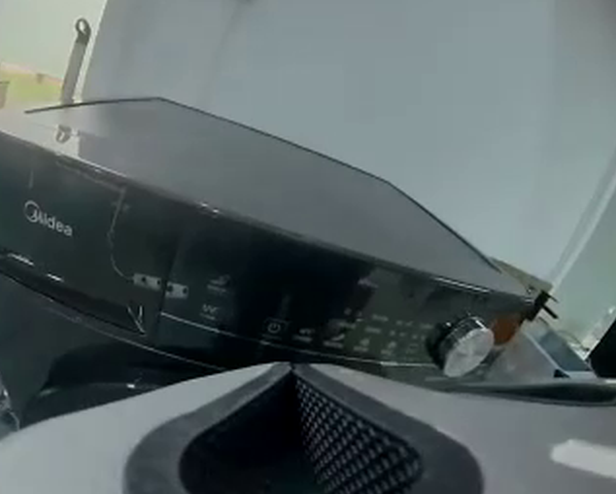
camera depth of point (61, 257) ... 17.9 cm
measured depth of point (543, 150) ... 103.5 cm
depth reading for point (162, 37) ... 66.2 cm
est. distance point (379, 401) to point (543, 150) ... 143.9 cm
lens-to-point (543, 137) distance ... 100.6 cm
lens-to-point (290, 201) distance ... 24.8 cm
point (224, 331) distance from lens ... 21.9 cm
